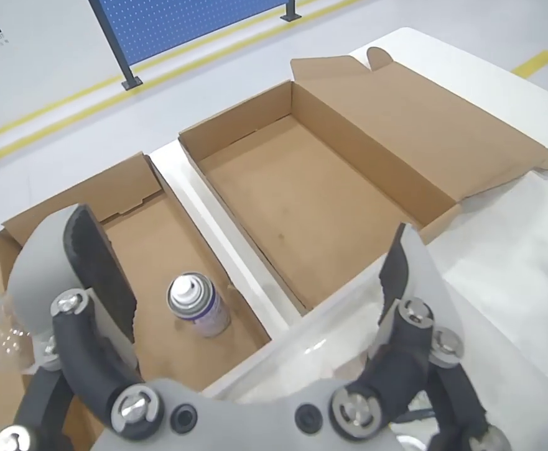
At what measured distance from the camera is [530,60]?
6.177 ft

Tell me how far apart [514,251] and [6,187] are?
2.27 m

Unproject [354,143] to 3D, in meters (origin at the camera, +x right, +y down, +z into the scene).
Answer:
(0.117, -0.118, 0.435)

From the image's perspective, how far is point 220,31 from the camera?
92.52 inches

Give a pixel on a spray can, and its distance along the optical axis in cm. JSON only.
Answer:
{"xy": [198, 305], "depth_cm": 26.2}

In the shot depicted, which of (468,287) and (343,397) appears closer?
(343,397)

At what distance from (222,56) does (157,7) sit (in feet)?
1.81

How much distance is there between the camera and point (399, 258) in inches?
4.45

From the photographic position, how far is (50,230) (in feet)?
0.31

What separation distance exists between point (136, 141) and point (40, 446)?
192.1cm

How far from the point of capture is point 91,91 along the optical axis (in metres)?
2.02

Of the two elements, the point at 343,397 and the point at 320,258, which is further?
the point at 320,258

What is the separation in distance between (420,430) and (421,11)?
116.55 inches

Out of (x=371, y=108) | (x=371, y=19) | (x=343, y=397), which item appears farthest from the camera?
(x=371, y=19)

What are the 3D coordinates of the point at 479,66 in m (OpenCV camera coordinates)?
(0.410, -0.316, 0.588)

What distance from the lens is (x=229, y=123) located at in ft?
1.53

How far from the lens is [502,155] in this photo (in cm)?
44.9

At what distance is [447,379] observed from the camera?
0.273ft
